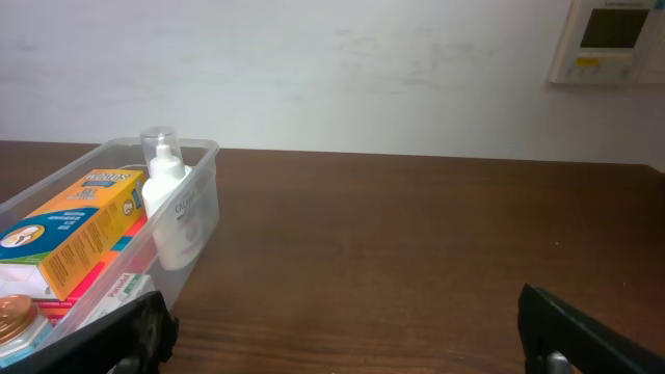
Question: Would the hand remain short of the box located at (54,245) following a 7.7 cm forward move along its axis? (yes/no)
Answer: Yes

Question: Need to know: does aligning with the box located at (54,245) require a leftward move of the jaws? (yes/no)
Answer: Yes

Question: Is the gripper going to be short of the yellow circle located at (24,235) even after moving 9 cm in the direction it points? (yes/no)
Answer: Yes

Question: How much do the fingers need to go left or right to get in line with the yellow circle located at (24,235)? Round it.
Answer: Left: 24 cm

